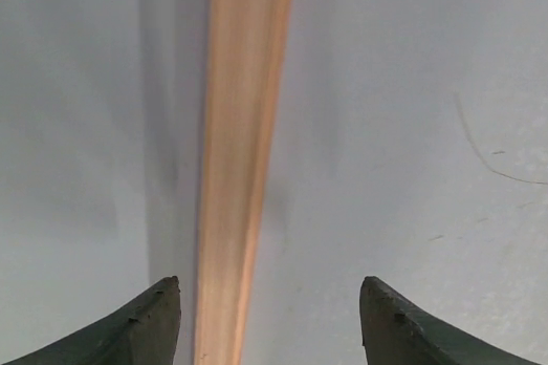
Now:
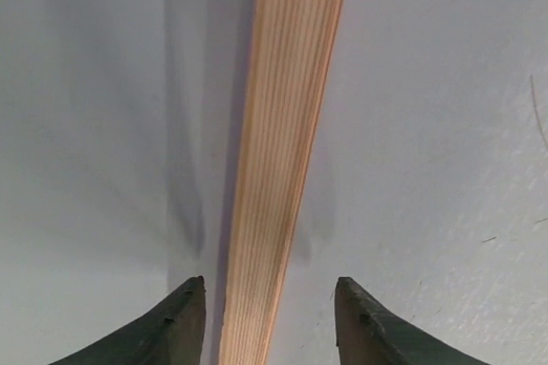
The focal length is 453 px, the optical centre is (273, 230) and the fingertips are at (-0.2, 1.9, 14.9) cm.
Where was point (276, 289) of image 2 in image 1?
[244, 280]
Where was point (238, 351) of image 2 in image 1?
[213, 340]
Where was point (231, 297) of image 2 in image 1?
[202, 289]
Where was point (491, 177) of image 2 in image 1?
[432, 181]
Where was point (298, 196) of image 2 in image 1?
[257, 195]
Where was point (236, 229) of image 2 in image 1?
[204, 225]
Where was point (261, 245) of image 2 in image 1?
[226, 241]
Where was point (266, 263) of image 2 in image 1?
[233, 255]
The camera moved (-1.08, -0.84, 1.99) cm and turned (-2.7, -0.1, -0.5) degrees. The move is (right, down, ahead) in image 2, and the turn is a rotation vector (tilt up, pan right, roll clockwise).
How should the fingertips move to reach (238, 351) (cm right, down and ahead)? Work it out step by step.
In image 1: (213, 340)
Lens distortion: small
Corrected for the turn = (213, 340) rotated by (2.7, 0.1, 0.5) degrees = (214, 317)
Parallax in y = 317 − 351 = -34 px
Pixels from centre = 317 − 230 = 87 px
Depth = (focal length × move down − pixels from centre × move ahead) / parallax = (453 × (-0.84) − 87 × 1.99) / (-34) = (-380.52 − 173.13) / (-34) = -553.65 / (-34) = 16.3 cm
Right of the camera = (x − centre x) × depth / focal length = (238 − 273) × 16.3 / 453 = -1.3 cm
Down from the camera = (y − centre y) × depth / focal length = (351 − 230) × 16.3 / 453 = 4.4 cm
From the fingertips = (right, down, depth) − fingertips = (-1.3, 4.4, 16.3) − (-0.2, 1.9, 14.9) = (-1.1, 2.5, 1.4) cm
Is that point where the fingertips would close? no
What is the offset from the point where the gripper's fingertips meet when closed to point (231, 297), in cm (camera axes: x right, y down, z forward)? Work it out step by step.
In image 1: (202, 289)
Lens distortion: small
Corrected for the turn = (202, 289) rotated by (2.7, 0.1, 0.5) degrees = (203, 267)
Parallax in y = 267 − 297 = -30 px
Pixels from centre = 267 − 230 = 37 px
Depth = (focal length × move down − pixels from centre × move ahead) / parallax = (453 × (-0.84) − 37 × 1.99) / (-30) = (-380.52 − 73.63) / (-30) = -454.15 / (-30) = 15.1 cm
Right of the camera = (x − centre x) × depth / focal length = (231 − 273) × 15.1 / 453 = -1.4 cm
Down from the camera = (y − centre y) × depth / focal length = (297 − 230) × 15.1 / 453 = 2.2 cm
From the fingertips = (right, down, depth) − fingertips = (-1.4, 2.2, 15.1) − (-0.2, 1.9, 14.9) = (-1.2, 0.3, 0.2) cm
Is that point where the fingertips would close? yes
